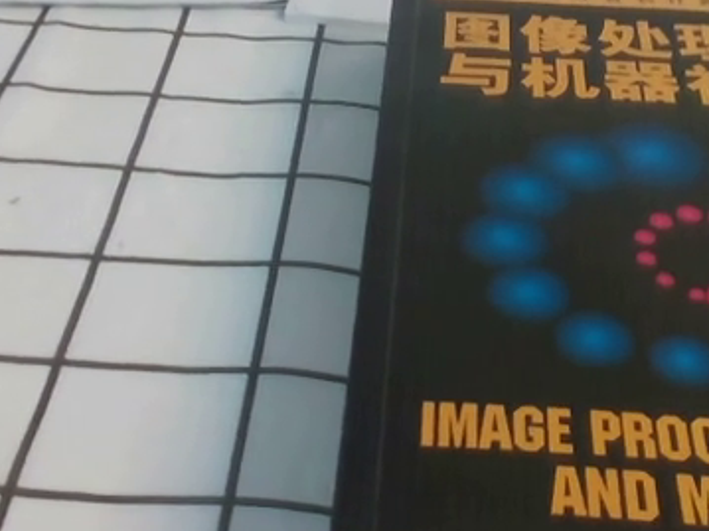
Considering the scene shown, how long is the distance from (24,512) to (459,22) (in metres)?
0.193

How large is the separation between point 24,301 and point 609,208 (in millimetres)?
153

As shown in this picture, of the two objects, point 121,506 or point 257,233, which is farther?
point 257,233

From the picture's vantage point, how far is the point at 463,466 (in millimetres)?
232

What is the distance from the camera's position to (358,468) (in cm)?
23.3

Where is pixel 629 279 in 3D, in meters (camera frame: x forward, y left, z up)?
(0.275, -0.063, -0.003)

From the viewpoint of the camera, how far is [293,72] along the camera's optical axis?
1.336ft

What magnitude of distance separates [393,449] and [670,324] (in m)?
0.071

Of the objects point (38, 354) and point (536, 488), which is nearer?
point (536, 488)

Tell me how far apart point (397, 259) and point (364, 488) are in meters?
0.069

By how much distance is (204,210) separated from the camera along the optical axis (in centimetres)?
34.9

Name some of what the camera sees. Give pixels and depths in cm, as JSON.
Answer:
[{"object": "black book", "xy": [656, 255], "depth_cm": 28.1}]

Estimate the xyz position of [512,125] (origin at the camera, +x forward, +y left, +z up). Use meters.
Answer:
(0.323, -0.043, 0.038)

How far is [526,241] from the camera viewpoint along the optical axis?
28.5 cm

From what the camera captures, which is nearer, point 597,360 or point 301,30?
point 597,360

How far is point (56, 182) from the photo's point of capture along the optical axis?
14.19 inches

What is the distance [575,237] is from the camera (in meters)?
0.286

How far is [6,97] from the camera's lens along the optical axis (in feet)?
1.295
